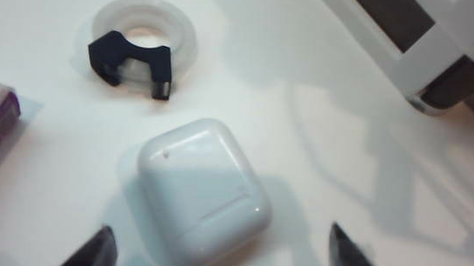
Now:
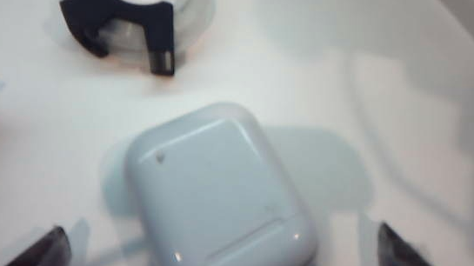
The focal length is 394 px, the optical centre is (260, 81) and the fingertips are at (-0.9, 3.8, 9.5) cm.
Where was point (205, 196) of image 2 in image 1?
[197, 180]
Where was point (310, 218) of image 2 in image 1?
[266, 197]
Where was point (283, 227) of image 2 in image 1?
[250, 200]
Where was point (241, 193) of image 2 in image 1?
[221, 178]
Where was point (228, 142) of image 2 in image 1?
[211, 145]
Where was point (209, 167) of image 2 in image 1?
[199, 161]
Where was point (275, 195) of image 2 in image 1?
[243, 180]
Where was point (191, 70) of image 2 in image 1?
[182, 96]
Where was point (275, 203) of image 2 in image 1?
[243, 185]
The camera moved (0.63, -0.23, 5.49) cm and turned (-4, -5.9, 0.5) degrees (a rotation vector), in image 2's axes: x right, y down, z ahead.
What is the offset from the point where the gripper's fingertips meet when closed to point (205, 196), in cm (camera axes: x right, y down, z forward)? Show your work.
Match in image 1: (197, 180)
Lens distortion: small
With the camera's turn undone = (197, 180) rotated by (4, 5.9, -0.5) degrees = (239, 151)
Shift in y = 151 - 196 = -45 px
Pixels from centre = 151 - 81 = 70 px
Depth = (focal length * move down - pixels from centre * move ahead) / shift = (394 * (-0.23) - 70 * 5.49) / (-45) = (-90.62 - 384.3) / (-45) = -474.92 / (-45) = 10.6 cm
Right of the camera = (x - centre x) * depth / focal length = (205 - 260) * 10.6 / 394 = -1.5 cm
Down from the camera = (y - centre y) * depth / focal length = (196 - 81) * 10.6 / 394 = 3.1 cm
From the fingertips = (right, down, depth) - fingertips = (-1.5, 3.1, 10.6) - (-0.9, 3.8, 9.5) = (-0.6, -0.7, 1.1) cm
Between the fingers? maybe
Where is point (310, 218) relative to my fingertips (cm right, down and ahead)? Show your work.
Match in image 1: (266, 197)
Lens distortion: small
With the camera's turn undone = (266, 197) rotated by (4, 5.9, -0.5) degrees = (307, 168)
Shift in y = 168 - 218 = -50 px
Pixels from centre = 168 - 81 = 87 px
Depth = (focal length * move down - pixels from centre * move ahead) / shift = (394 * (-0.23) - 87 * 5.49) / (-50) = (-90.62 - 477.63) / (-50) = -568.25 / (-50) = 11.4 cm
Right of the camera = (x - centre x) * depth / focal length = (310 - 260) * 11.4 / 394 = 1.4 cm
Down from the camera = (y - centre y) * depth / focal length = (218 - 81) * 11.4 / 394 = 4.0 cm
From the fingertips = (right, down, depth) - fingertips = (1.4, 4.0, 11.4) - (-0.9, 3.8, 9.5) = (2.3, 0.2, 1.9) cm
Between the fingers? no
